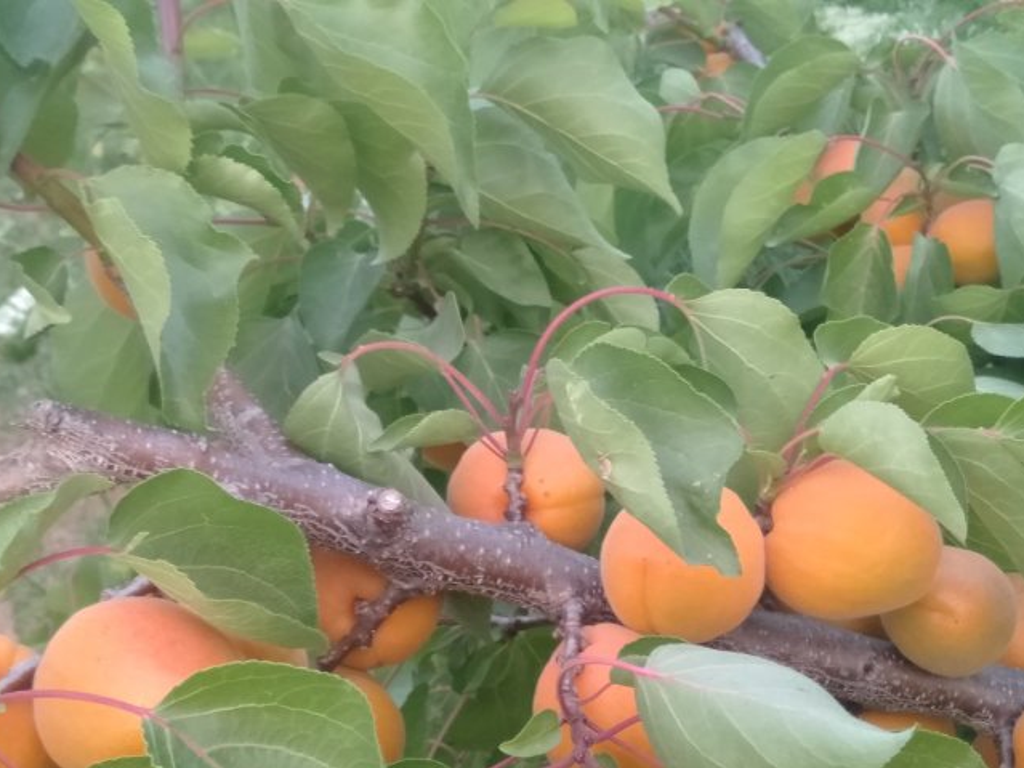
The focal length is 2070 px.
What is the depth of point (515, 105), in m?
0.632
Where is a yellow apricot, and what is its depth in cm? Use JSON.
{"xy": [608, 717], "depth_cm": 50.8}
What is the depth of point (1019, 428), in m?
0.507
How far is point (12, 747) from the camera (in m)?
0.497
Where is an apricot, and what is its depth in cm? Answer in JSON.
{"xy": [119, 674], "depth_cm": 47.4}
